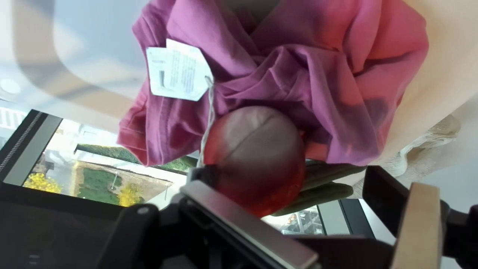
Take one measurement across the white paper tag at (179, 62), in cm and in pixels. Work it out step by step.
Actual span ≈ 3.7 cm
Edges: (174, 98), (182, 43)
Span in the image = sqrt((182 - 174)^2 + (98 - 43)^2) = 56 px
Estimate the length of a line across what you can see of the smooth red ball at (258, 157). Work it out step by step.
Actual span ≈ 7.1 cm
Edges: (212, 127), (301, 186)
Span in the image = sqrt((301 - 212)^2 + (186 - 127)^2) = 107 px
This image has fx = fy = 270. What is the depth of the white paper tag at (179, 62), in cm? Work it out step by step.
Depth = focal length * actual span / span in the image = 270 * 3.7 / 56 = 17.8 cm
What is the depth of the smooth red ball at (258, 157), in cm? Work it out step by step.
Depth = focal length * actual span / span in the image = 270 * 7.1 / 107 = 17.9 cm
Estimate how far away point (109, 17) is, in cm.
17.9
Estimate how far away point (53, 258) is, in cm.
76.9
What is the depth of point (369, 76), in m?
0.184
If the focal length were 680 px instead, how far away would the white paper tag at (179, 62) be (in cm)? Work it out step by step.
Depth = focal length * actual span / span in the image = 680 * 3.7 / 56 = 44.9 cm
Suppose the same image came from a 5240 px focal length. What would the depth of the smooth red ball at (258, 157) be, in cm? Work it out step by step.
Depth = focal length * actual span / span in the image = 5240 * 7.1 / 107 = 347.7 cm
